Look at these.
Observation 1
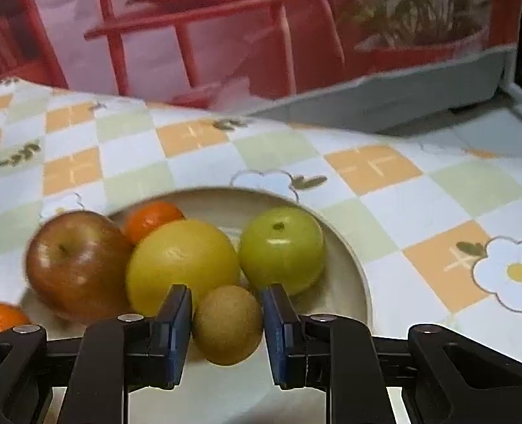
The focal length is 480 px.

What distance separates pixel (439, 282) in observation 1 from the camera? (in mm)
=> 258 mm.
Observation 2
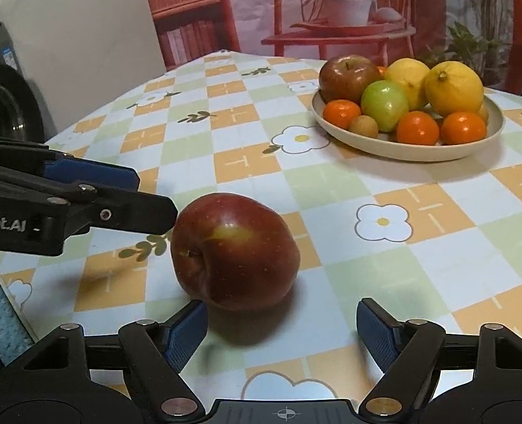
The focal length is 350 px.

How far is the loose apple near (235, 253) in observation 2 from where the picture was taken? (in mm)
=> 154 mm.
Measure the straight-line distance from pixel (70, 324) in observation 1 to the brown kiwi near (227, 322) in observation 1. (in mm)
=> 167 mm.
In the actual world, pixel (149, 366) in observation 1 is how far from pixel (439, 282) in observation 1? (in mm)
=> 203 mm.
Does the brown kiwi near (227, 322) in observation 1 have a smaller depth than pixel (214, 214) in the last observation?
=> Yes.
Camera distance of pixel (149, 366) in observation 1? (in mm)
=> 100 mm.
